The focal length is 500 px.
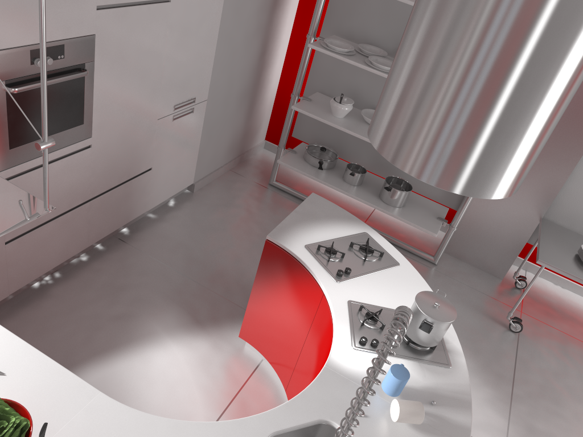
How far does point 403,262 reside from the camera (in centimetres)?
275

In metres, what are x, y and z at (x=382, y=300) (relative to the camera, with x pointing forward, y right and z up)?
(2.44, 0.44, -0.40)

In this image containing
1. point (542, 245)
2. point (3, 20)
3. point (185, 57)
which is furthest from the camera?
point (542, 245)

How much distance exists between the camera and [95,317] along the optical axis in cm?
304

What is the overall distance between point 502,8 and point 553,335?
331cm

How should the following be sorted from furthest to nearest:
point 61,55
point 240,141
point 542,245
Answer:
1. point 240,141
2. point 542,245
3. point 61,55

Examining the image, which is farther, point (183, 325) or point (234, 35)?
point (234, 35)

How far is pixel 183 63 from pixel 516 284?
10.8 ft

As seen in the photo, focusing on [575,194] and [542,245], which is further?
[575,194]

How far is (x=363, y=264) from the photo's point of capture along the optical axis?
263 cm

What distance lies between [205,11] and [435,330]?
2.52 metres

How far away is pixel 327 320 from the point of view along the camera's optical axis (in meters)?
2.34

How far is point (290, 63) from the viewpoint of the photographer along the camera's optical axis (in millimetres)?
4891

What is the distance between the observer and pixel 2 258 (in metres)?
2.71

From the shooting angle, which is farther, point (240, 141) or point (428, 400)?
point (240, 141)

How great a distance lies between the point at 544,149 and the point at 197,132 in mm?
2698

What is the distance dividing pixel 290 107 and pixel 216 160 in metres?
0.82

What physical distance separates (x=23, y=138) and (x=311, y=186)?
294 centimetres

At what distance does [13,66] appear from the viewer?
2249 millimetres

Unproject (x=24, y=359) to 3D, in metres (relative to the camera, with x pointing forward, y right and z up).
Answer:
(1.71, -0.90, -0.48)

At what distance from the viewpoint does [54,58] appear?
2435 mm

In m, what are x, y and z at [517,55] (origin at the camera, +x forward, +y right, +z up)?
(1.54, 0.69, 0.50)

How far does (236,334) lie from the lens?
3199 millimetres
